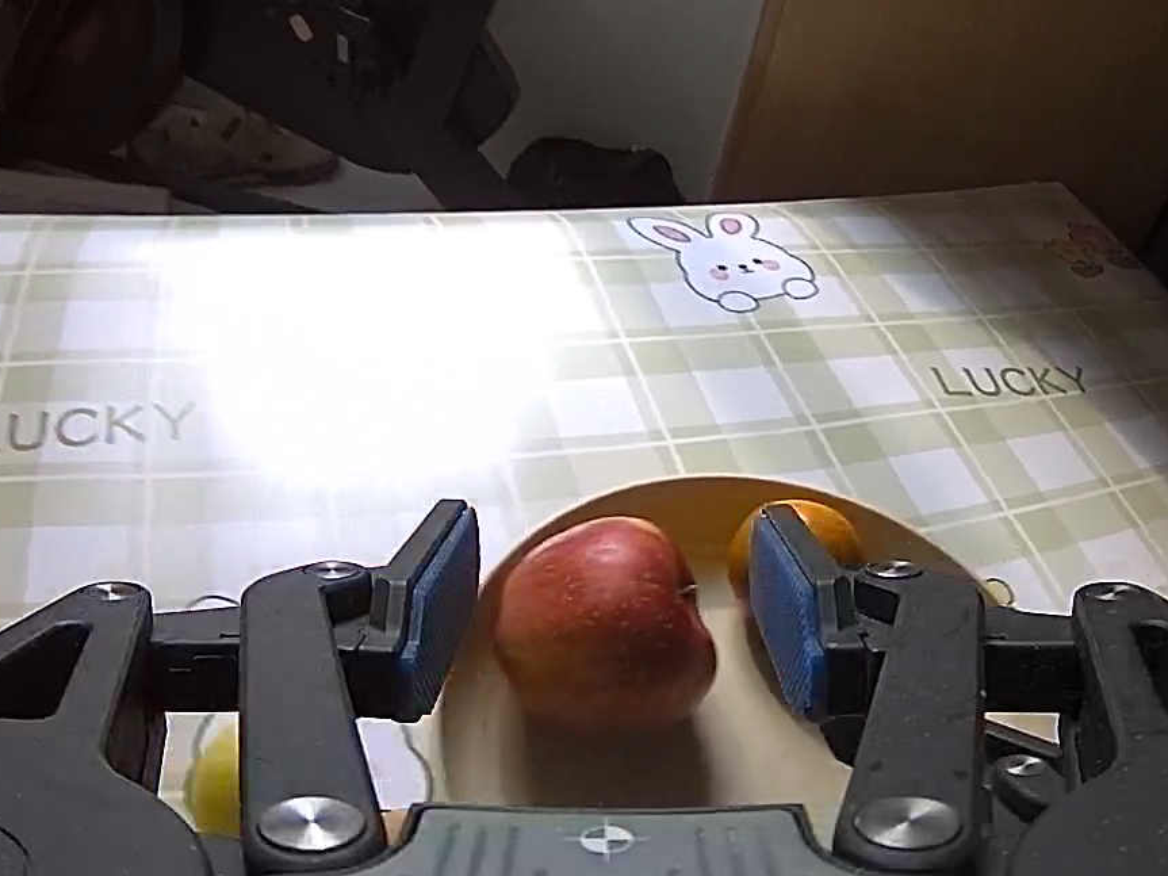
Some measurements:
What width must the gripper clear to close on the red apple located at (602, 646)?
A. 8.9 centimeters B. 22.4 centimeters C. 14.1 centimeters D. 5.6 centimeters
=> D. 5.6 centimeters
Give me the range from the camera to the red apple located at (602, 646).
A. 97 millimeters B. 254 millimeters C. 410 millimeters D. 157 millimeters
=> B. 254 millimeters
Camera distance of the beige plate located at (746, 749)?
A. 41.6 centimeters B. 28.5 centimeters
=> B. 28.5 centimeters
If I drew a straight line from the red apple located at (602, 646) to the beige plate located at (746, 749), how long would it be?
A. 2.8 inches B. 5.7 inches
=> A. 2.8 inches
